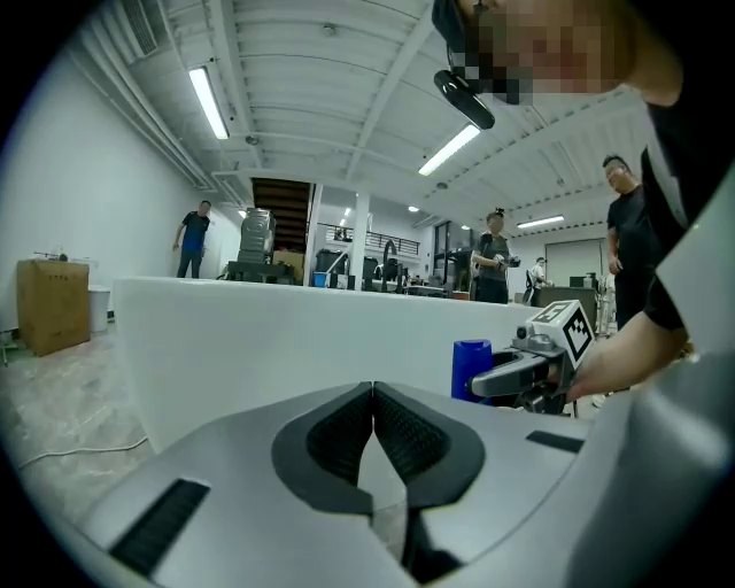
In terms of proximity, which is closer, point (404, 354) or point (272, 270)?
point (404, 354)

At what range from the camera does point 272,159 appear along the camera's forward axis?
2.537 meters

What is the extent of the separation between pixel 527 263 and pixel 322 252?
6.044 meters

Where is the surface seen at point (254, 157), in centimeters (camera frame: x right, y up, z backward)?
(-201.3, 240.4, -221.7)

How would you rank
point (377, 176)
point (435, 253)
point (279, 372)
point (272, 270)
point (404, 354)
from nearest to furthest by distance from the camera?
point (279, 372)
point (404, 354)
point (272, 270)
point (377, 176)
point (435, 253)

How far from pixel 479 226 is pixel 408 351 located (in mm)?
5511

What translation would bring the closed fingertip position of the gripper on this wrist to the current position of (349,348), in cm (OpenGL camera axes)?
(-3.7, -2.4, -13.6)

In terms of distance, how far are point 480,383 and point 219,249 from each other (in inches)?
235.07

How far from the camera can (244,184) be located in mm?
2886

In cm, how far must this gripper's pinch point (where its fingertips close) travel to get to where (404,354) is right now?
18.3

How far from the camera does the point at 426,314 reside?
0.288 metres

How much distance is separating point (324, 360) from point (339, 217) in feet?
17.003

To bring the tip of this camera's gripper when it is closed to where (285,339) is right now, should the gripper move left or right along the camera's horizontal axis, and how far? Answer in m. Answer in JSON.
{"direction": "left", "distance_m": 0.120}

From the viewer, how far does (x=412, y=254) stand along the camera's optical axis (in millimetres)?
5497

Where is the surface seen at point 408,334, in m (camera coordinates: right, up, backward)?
(0.063, -0.065, -0.278)

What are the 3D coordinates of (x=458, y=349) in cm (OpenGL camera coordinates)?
(11.0, -6.7, -19.6)

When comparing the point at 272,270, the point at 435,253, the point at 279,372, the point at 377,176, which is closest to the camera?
the point at 279,372

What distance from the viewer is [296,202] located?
3.592 m

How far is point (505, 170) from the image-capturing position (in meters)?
2.194

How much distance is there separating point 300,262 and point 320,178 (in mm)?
1707

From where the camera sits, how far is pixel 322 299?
226mm

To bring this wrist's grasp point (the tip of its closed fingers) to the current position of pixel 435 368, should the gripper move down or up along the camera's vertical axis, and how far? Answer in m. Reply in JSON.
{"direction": "down", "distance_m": 0.086}

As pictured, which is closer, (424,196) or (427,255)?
(424,196)

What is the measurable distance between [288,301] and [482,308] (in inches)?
14.76

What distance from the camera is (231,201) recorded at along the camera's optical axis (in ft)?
11.606

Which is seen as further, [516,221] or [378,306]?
[516,221]

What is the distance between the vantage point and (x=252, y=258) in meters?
2.848
